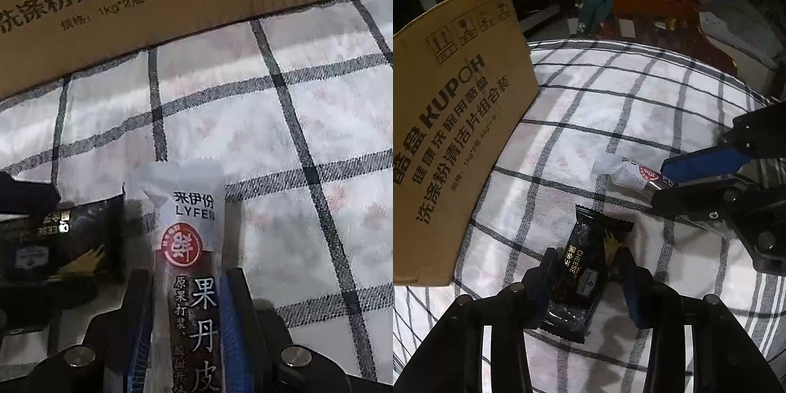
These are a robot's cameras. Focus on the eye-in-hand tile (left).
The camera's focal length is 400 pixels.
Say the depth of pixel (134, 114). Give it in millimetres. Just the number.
196

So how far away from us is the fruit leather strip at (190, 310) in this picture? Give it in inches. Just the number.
4.4

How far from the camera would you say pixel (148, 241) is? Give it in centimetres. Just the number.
16.2

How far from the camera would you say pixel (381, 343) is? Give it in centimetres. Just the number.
12.4

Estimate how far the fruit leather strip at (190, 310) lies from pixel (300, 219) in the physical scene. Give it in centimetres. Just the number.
6.2

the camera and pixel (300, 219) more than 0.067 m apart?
Yes.

